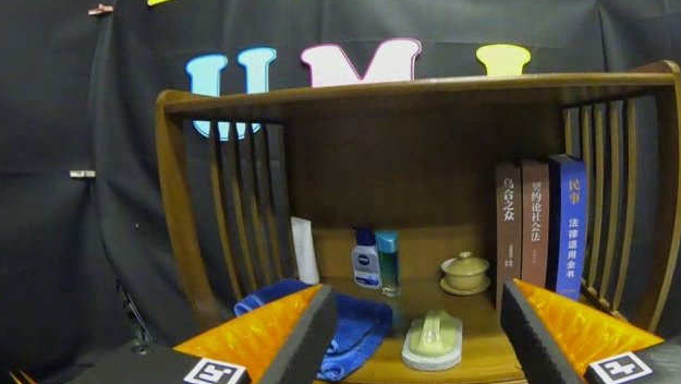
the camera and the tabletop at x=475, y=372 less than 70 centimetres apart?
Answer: Yes
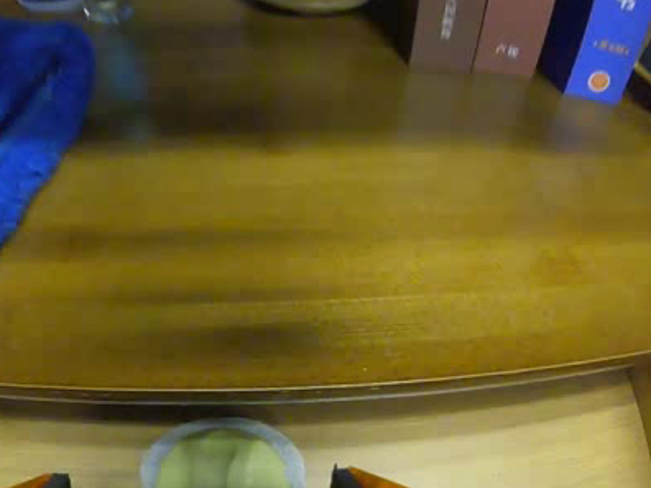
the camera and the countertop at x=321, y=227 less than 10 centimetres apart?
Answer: No
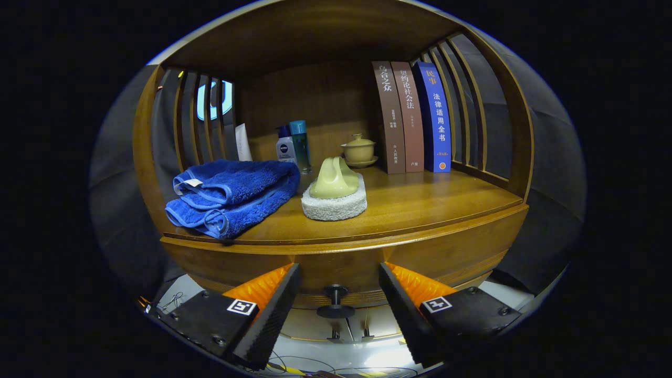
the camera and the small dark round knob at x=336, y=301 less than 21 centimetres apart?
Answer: Yes
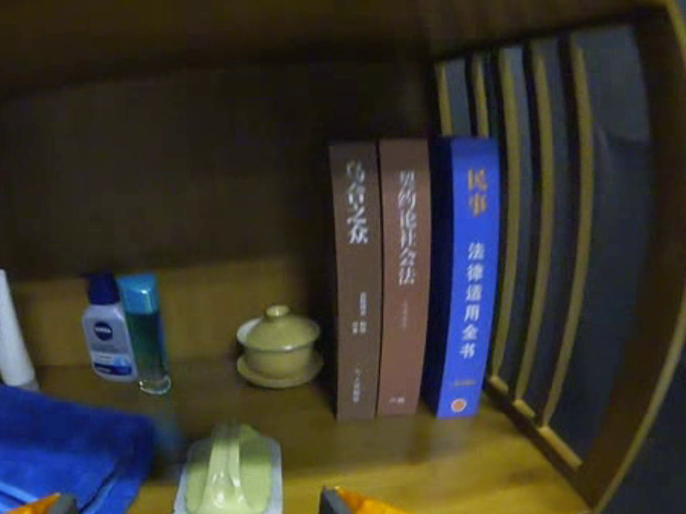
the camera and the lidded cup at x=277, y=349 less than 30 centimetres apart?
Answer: No
